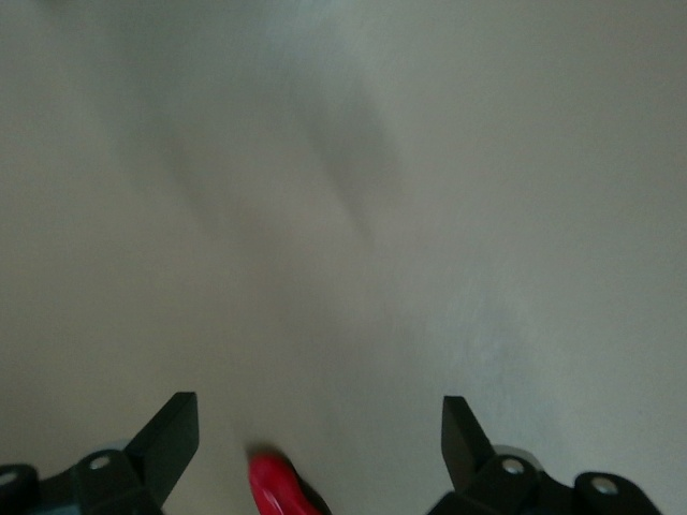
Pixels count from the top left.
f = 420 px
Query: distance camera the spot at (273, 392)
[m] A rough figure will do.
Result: 0.29 meters
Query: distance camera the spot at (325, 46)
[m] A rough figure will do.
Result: 0.23 meters
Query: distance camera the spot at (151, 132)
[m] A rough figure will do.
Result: 0.25 meters
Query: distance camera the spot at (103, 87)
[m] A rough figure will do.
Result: 0.24 meters
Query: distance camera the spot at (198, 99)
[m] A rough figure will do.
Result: 0.24 meters
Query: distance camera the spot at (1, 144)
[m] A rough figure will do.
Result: 0.26 meters
